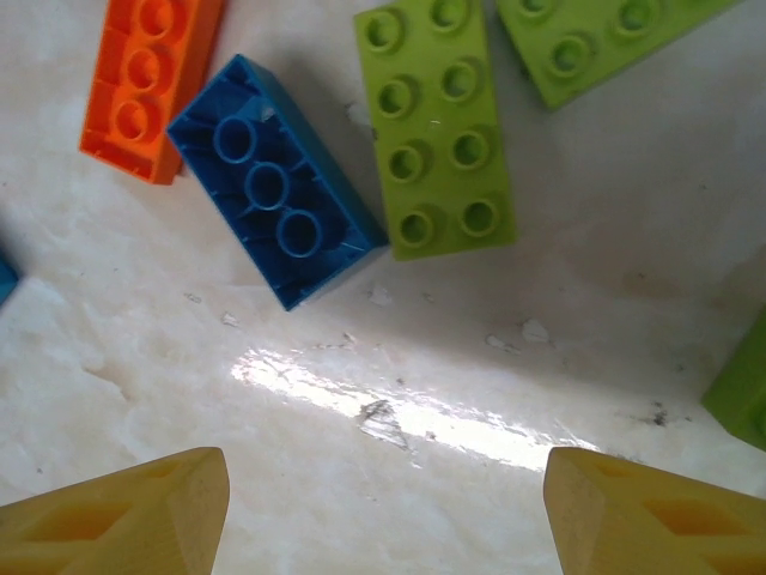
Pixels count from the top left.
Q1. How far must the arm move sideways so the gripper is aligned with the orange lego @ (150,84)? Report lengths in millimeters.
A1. 75 mm left.

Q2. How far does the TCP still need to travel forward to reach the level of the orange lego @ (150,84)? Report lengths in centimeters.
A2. 9.5 cm.

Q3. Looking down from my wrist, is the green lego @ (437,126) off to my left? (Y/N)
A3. N.

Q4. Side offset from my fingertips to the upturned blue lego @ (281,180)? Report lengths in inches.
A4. 1.2 in left.

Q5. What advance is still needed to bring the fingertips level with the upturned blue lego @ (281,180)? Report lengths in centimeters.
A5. 6.9 cm.

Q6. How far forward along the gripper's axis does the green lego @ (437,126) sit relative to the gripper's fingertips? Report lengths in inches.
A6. 2.1 in.

